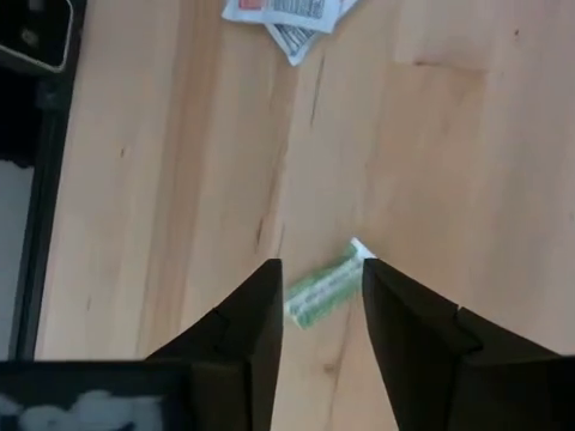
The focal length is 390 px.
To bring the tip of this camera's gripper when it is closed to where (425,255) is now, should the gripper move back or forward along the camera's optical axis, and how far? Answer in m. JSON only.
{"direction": "forward", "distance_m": 0.071}

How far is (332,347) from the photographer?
19.1 centimetres

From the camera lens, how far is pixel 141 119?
0.22 m

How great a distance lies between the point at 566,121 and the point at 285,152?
0.416ft

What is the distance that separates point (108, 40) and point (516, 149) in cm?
22.9

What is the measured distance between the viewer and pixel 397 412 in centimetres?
8.4

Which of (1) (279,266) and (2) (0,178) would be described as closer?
(1) (279,266)

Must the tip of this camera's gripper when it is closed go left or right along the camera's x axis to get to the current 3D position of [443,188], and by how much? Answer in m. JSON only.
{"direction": "right", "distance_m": 0.060}

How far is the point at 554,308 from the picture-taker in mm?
166

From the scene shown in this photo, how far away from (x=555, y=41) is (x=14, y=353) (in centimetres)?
33.7

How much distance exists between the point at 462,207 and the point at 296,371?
0.371 feet

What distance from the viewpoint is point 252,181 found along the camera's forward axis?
205mm

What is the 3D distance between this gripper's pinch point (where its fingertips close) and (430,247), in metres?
0.09

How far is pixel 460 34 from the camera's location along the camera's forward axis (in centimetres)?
17.8

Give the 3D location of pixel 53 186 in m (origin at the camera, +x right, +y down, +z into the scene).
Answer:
(-0.143, -0.018, 0.240)

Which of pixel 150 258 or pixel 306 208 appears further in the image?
pixel 150 258

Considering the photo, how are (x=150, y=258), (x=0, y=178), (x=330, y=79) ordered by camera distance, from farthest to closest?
1. (x=0, y=178)
2. (x=150, y=258)
3. (x=330, y=79)

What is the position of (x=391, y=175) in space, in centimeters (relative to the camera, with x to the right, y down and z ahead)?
(4.9, -1.9, 18.5)

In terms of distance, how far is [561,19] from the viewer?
0.17 meters

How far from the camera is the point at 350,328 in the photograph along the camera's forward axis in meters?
0.19

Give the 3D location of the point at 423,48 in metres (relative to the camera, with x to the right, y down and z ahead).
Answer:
(0.064, -0.079, 0.182)

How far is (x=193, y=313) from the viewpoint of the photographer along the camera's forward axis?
0.696 feet

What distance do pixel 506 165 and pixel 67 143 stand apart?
0.24 metres

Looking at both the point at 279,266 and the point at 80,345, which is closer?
the point at 279,266

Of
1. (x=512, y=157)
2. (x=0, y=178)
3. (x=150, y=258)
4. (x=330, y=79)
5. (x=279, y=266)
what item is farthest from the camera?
(x=0, y=178)

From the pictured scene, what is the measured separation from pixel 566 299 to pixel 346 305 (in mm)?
95

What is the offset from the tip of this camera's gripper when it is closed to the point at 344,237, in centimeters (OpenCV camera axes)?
(1.5, -0.7, 8.2)
